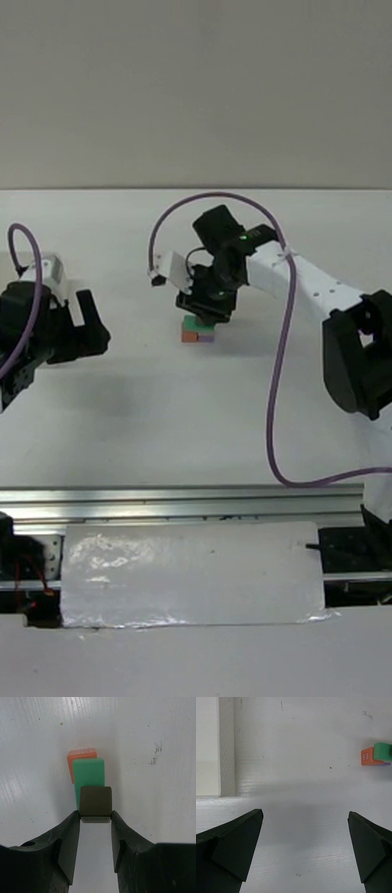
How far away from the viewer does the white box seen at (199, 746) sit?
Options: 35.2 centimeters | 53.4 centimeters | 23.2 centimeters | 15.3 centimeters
23.2 centimeters
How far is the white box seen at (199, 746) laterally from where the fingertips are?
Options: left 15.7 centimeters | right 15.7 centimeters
left 15.7 centimeters
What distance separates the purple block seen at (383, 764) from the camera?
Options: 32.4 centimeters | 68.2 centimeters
32.4 centimeters
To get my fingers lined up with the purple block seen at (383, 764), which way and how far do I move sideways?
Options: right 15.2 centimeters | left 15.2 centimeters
right 15.2 centimeters
